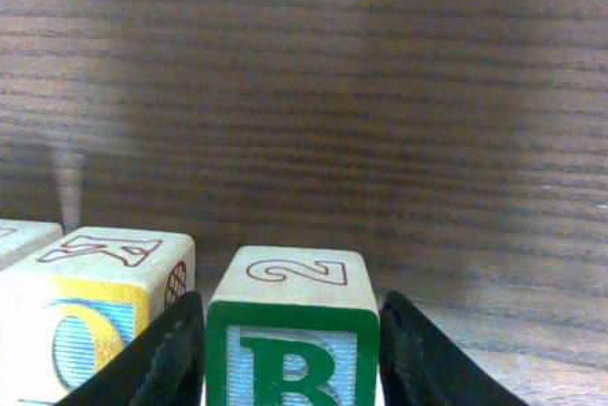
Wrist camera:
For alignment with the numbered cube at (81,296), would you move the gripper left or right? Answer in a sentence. In this image, the numbered cube at (81,296) sits on the gripper's left.
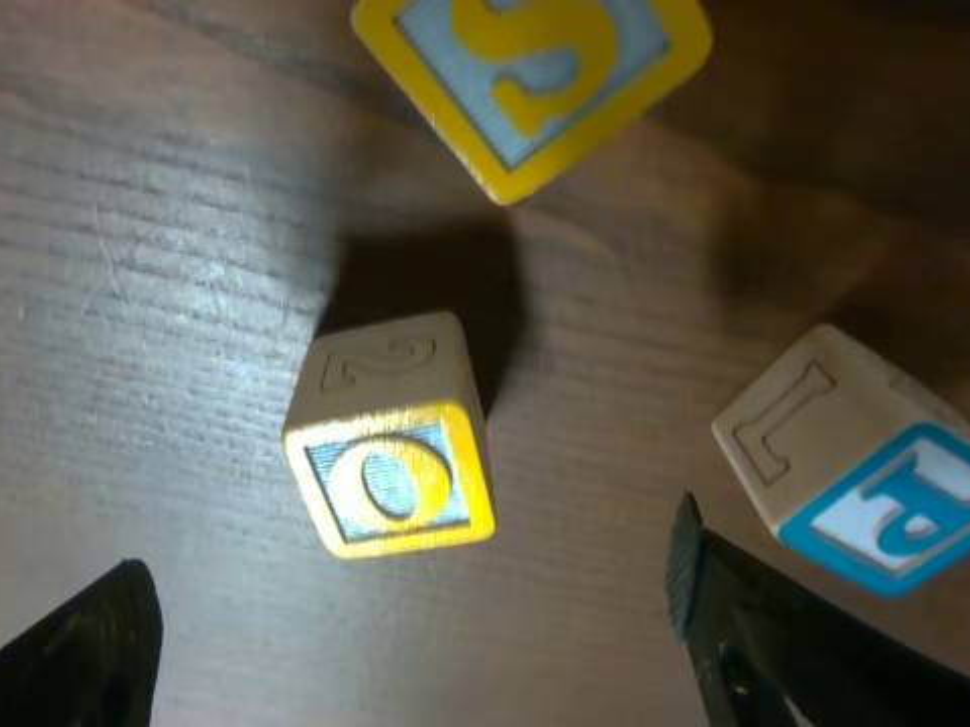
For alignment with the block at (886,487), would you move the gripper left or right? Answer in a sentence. In this image, the block at (886,487) sits on the gripper's right.
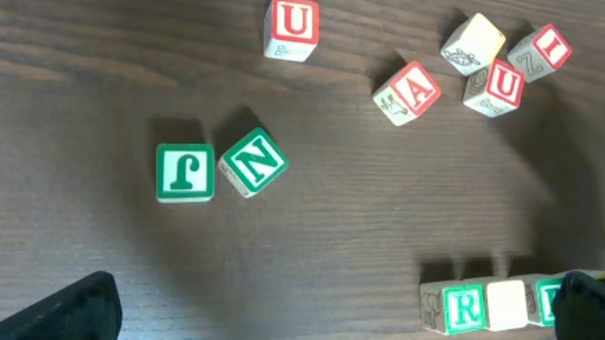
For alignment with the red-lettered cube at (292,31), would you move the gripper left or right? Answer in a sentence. In this image, the red-lettered cube at (292,31) sits on the gripper's left.
